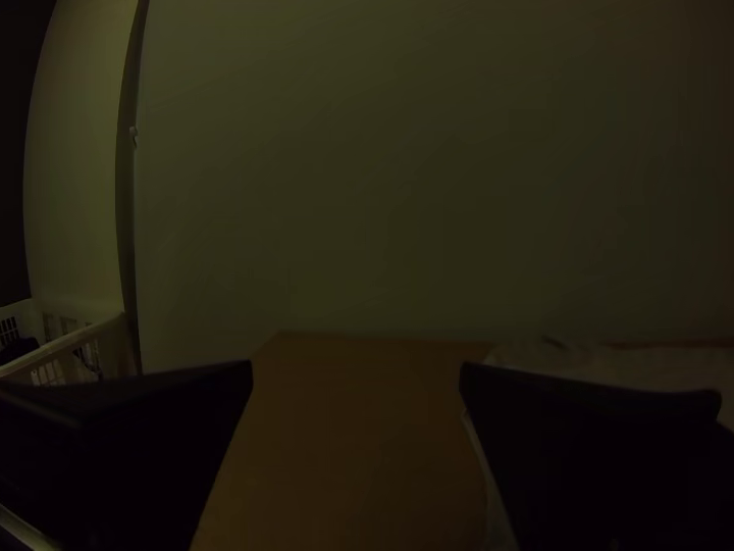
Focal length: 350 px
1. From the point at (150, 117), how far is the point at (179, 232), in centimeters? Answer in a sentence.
As the crow flies, the point at (150, 117) to the point at (179, 232) is 26.9 centimeters.
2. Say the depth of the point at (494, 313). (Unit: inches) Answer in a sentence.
The estimated depth of the point at (494, 313) from the camera is 22.8 inches.
